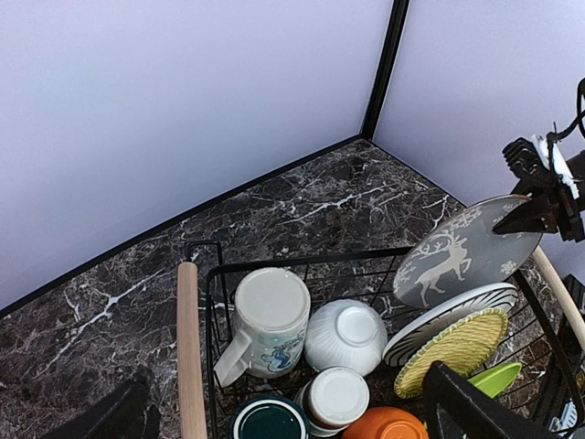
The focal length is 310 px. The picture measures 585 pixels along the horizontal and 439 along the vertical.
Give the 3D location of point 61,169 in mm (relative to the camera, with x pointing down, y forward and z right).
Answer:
(-76, 379, -329)

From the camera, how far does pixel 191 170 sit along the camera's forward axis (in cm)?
56.4

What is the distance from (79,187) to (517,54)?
2.927 feet

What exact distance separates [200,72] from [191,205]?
0.270m

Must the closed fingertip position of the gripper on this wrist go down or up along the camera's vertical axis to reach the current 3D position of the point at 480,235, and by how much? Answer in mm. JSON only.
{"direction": "up", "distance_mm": 37}

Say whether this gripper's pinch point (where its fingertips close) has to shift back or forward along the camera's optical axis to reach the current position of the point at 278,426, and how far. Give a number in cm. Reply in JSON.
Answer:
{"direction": "forward", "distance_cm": 16.7}

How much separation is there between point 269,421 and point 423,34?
84.9 cm

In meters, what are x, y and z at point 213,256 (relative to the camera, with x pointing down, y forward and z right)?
(0.061, 0.528, -0.122)

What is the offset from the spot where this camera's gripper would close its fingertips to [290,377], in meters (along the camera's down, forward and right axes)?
(0.161, 0.304, 0.006)

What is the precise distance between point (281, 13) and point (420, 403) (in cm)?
67.2

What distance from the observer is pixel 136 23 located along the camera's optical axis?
0.332m

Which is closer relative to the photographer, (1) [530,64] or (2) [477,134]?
(1) [530,64]

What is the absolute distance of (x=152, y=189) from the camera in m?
0.526

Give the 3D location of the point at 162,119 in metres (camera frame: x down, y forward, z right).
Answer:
(-0.161, 0.457, -0.194)

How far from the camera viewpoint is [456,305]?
302 mm

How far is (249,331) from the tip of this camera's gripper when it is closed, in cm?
20.3

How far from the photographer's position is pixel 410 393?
36.0 centimetres

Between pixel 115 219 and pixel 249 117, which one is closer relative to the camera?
pixel 115 219

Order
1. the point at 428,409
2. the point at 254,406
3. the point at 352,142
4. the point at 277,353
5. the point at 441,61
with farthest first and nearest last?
the point at 352,142 > the point at 441,61 > the point at 277,353 > the point at 254,406 > the point at 428,409

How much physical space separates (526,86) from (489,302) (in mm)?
530

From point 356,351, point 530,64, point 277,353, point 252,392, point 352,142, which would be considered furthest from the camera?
point 352,142

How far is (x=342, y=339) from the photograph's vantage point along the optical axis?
0.355 meters

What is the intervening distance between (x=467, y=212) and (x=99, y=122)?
1.614ft

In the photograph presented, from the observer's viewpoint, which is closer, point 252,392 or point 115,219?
point 252,392

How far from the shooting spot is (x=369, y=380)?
40.0 cm

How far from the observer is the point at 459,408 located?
67 millimetres

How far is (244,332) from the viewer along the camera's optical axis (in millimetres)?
293
